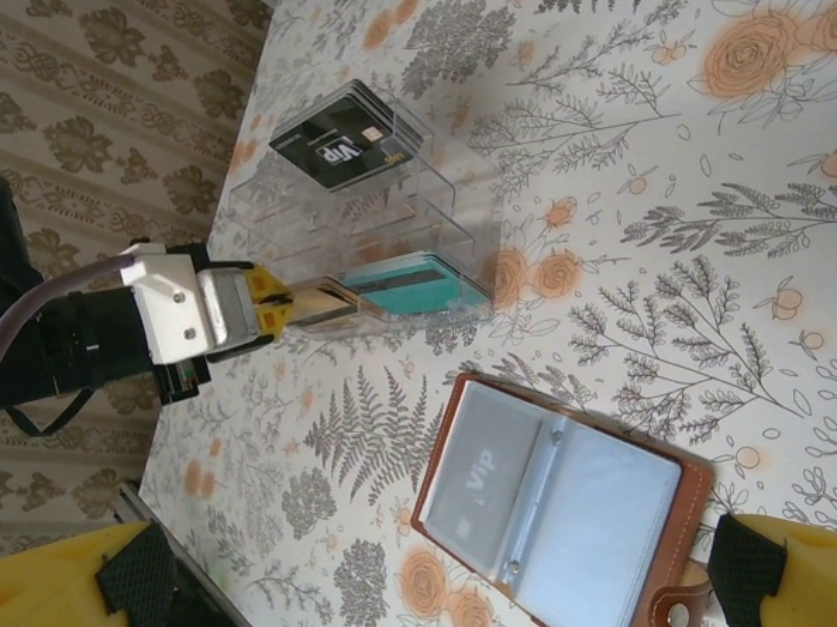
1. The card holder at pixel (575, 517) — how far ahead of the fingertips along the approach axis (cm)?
Close to 13.4 cm.
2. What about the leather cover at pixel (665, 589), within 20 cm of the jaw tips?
yes
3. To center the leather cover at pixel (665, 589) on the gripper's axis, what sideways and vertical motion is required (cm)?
The sideways and vertical offset from the gripper's axis to the leather cover at pixel (665, 589) is 8.7 cm to the right and 10.5 cm down.
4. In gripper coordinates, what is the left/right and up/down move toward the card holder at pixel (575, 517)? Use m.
The in-plane displacement from the gripper axis to the card holder at pixel (575, 517) amounts to 0.067 m to the right and 0.122 m down.
